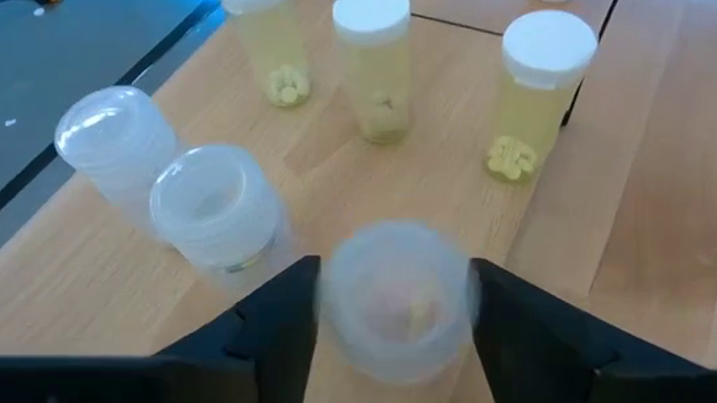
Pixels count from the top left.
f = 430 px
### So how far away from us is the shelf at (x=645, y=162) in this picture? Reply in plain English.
That's 22.6 cm.

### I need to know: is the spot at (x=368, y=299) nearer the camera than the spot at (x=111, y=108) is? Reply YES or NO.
YES

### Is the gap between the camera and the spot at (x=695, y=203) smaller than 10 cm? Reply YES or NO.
NO

